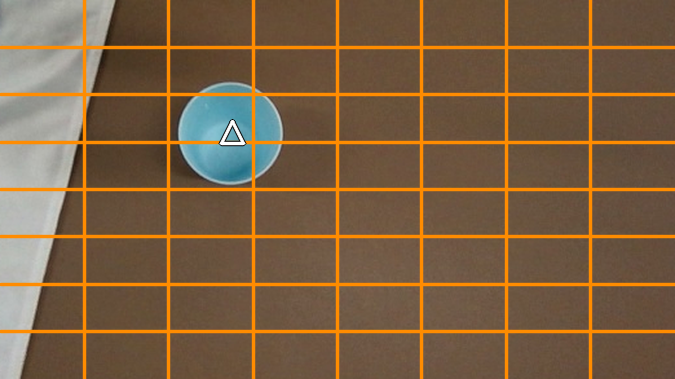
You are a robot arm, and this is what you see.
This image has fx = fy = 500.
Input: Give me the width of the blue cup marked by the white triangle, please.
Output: 0.083 metres.
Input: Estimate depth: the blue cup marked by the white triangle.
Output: 0.439 metres.
